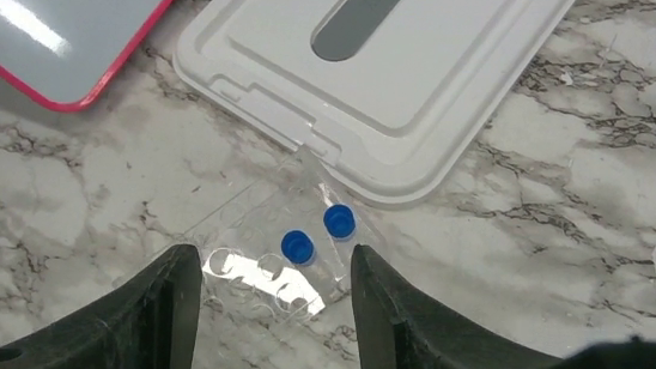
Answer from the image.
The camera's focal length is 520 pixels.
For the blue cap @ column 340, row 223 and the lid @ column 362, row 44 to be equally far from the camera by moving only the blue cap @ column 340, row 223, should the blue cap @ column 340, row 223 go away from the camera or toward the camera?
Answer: away from the camera
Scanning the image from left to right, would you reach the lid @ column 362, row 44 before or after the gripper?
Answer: after
